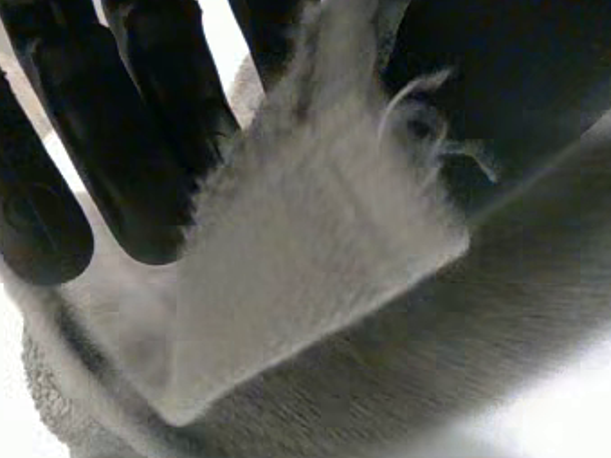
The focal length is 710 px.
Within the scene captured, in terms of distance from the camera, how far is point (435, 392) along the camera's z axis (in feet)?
0.761

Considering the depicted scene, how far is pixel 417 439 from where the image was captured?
0.736ft

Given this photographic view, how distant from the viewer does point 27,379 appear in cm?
35.4

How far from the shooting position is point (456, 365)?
23.4cm

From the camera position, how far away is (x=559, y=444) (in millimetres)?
204

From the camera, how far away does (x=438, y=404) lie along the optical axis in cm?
22.9

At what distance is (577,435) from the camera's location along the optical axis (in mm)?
203

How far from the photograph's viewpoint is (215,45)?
22.24 inches

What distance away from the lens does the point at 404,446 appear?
22.5 cm
